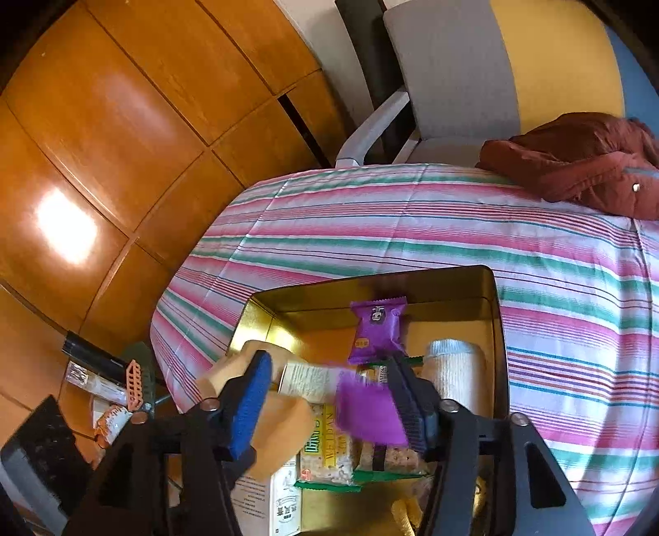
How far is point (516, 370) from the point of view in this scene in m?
0.162

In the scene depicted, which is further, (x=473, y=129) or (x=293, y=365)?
(x=473, y=129)

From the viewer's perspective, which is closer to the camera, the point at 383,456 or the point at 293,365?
the point at 383,456

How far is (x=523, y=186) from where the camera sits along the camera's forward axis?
23.5 cm

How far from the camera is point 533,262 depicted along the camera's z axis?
0.643 ft

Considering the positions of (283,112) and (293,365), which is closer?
(293,365)

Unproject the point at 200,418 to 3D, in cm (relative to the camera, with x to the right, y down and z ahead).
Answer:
(-4.3, 4.4, 7.0)

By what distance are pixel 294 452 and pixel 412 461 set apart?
0.090 metres

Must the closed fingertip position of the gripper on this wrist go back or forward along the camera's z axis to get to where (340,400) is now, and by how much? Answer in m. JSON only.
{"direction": "forward", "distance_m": 0.049}

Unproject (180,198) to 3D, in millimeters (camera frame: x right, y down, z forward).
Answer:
(-475, -291, 679)

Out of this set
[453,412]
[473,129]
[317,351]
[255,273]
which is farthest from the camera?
[473,129]

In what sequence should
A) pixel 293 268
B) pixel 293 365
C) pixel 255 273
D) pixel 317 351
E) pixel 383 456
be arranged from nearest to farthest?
pixel 383 456 → pixel 293 365 → pixel 317 351 → pixel 293 268 → pixel 255 273

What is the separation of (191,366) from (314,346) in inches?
9.56

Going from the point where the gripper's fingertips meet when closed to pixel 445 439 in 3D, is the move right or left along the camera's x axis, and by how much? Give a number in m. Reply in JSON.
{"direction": "right", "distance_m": 0.035}

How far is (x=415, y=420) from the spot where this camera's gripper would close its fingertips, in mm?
63

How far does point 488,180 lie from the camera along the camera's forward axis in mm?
277

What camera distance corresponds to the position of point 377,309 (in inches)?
9.11

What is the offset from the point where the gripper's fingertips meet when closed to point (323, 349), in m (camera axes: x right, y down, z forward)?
(-0.007, 0.030, 0.145)

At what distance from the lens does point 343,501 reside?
17.1cm

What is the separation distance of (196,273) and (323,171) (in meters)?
0.375

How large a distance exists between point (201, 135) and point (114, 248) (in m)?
0.461

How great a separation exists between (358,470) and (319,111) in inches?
49.62

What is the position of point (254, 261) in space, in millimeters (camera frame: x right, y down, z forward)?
(-133, -49, 440)

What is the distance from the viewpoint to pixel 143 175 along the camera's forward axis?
1.840ft

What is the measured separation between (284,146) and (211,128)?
329 mm

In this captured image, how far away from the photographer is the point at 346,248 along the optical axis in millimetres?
341

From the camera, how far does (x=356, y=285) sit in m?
0.246
